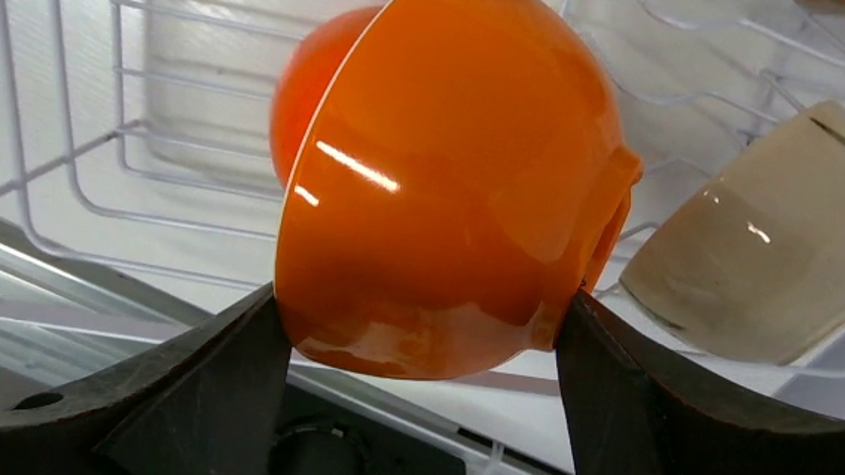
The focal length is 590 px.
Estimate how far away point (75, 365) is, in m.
0.363
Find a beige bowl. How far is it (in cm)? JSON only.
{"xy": [766, 261], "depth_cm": 20.4}
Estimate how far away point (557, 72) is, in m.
0.124
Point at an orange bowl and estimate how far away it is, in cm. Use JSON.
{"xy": [454, 173], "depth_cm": 11.3}
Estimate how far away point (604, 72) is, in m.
0.140
